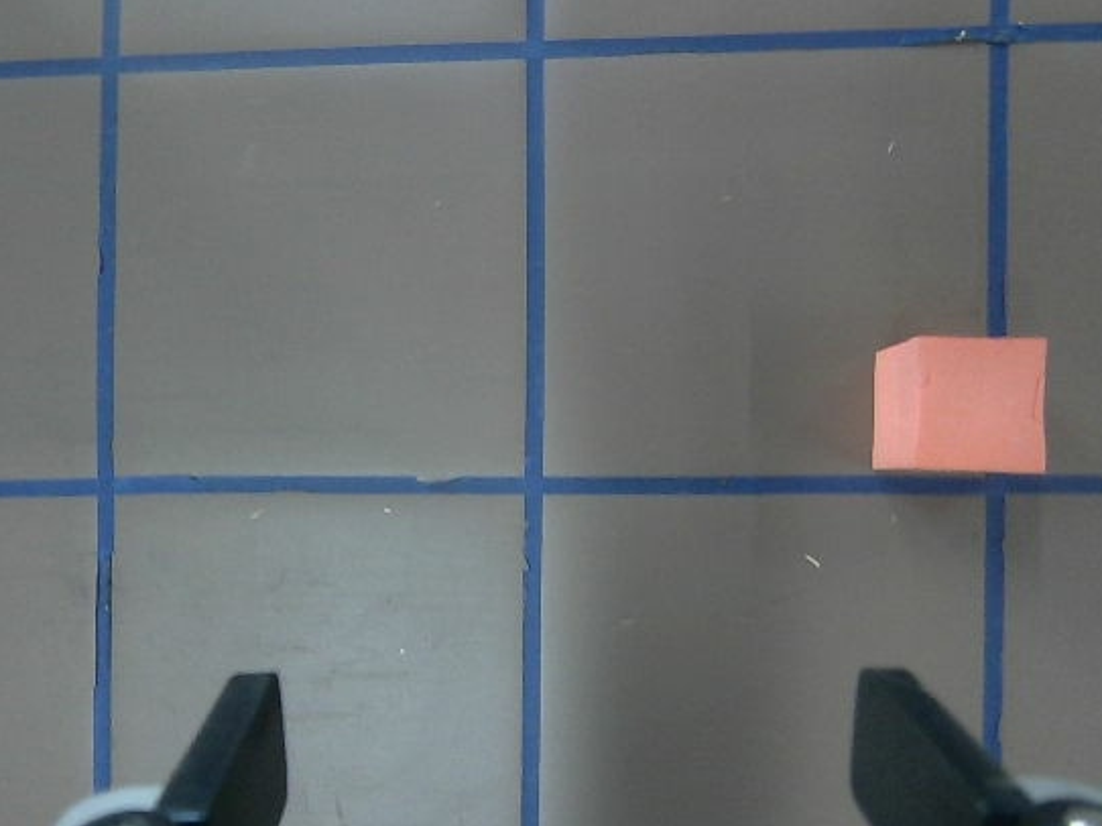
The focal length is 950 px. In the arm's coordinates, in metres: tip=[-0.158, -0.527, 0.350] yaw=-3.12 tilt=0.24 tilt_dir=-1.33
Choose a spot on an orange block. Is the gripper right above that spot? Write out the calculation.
Orange block: at (958, 399)
Going straight down, the gripper lands at: (572, 555)
Gap right in the image ~ 0.180 m
Gap up in the image ~ 0.076 m
Image right, in the arm's axes = (cos(yaw), sin(yaw)) = (cos(-3.12), sin(-3.12)) = (-1.000, -0.022)
Image up, in the arm's axes = (-sin(yaw), cos(yaw)) = (0.022, -1.000)
Move = gap right * image right + gap up * image up = 0.180 * (-1.000, -0.022) + 0.076 * (0.022, -1.000) = (-0.178, -0.080) m
Target = tip + move = (-0.158, -0.527) + (-0.178, -0.080) = (-0.336, -0.607) m
Distance to move = sqrt((-0.178)**2 + (-0.080)**2) = 0.195 m
Lined up (within 0.02 m)? 0.195 >= 0.02, so no
